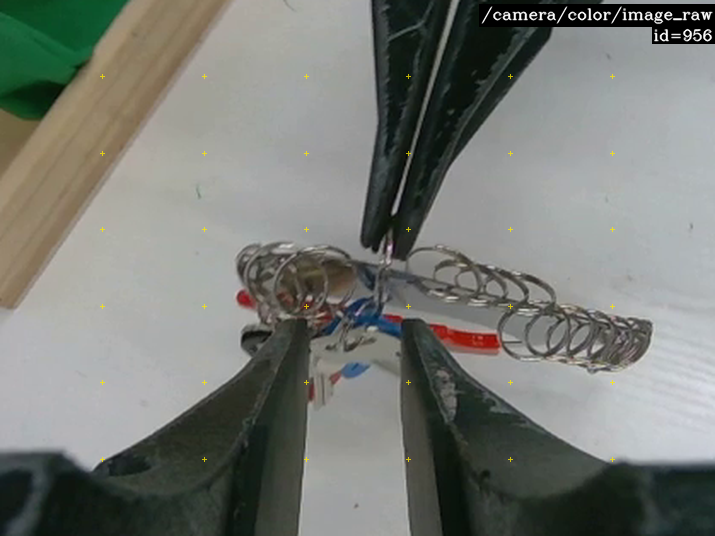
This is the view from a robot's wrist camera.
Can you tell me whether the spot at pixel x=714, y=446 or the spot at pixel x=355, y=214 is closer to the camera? spot at pixel x=714, y=446
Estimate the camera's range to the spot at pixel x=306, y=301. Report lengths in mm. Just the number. 181
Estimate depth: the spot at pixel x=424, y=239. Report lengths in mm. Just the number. 348
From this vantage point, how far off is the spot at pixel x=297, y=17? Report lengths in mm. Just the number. 412
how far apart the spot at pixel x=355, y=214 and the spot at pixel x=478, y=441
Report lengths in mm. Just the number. 285
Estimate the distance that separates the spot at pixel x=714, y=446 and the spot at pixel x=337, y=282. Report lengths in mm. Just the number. 209
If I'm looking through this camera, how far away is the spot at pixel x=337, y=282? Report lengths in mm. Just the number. 180
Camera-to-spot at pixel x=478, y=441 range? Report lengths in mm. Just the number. 81
